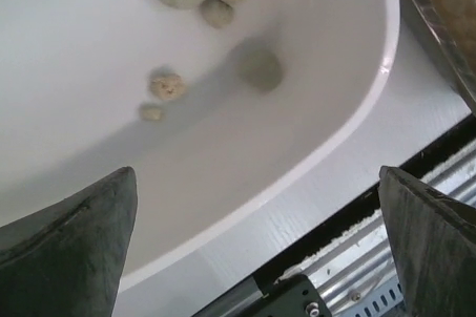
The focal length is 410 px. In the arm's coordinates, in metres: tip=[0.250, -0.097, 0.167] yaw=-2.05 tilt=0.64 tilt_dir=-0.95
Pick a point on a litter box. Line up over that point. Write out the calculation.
Litter box: at (48, 30)
Where the gripper would land: (190, 88)
Error right in the picture ≈ -0.084 m
Error up in the picture ≈ 0.043 m
Picture right, in the arm's axes = (cos(yaw), sin(yaw)) = (cos(-2.05), sin(-2.05)) = (-0.461, -0.887)
Picture up, in the arm's axes = (-sin(yaw), cos(yaw)) = (0.887, -0.461)
Move = error right * picture right + error up * picture up = -0.084 * (-0.461, -0.887) + 0.043 * (0.887, -0.461) = (0.077, 0.055) m
Goal = tip + move = (0.250, -0.097) + (0.077, 0.055) = (0.327, -0.042) m
Length of the move = sqrt(0.077^2 + 0.055^2) = 0.095 m
Lined up before moving (within 0.02 m)? 0.095 >= 0.02, so no
